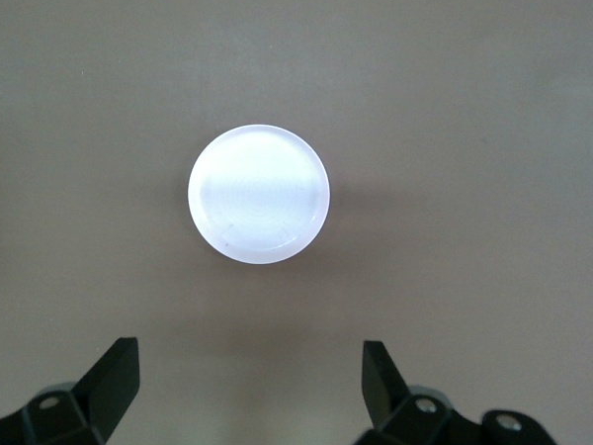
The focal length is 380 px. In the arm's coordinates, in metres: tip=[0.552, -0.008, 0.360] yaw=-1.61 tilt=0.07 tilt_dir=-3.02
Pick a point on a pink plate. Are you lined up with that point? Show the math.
Pink plate: at (258, 194)
Where the gripper would land: (265, 205)
Gap right in the picture ≈ -0.010 m
Gap up in the picture ≈ 0.016 m
Picture right, in the arm's axes = (cos(yaw), sin(yaw)) = (cos(-1.61), sin(-1.61)) = (-0.039, -0.999)
Picture up, in the arm's axes = (-sin(yaw), cos(yaw)) = (0.999, -0.039)
Move = gap right × picture right + gap up × picture up = -0.010 × (-0.039, -0.999) + 0.016 × (0.999, -0.039) = (0.016, 0.009) m
Target = tip + move = (0.552, -0.008) + (0.016, 0.009) = (0.568, 0.001) m
Length of the move = √(0.016² + 0.009²) = 0.018 m
Lined up (within 0.02 m)? 0.018 < 0.02, so yes
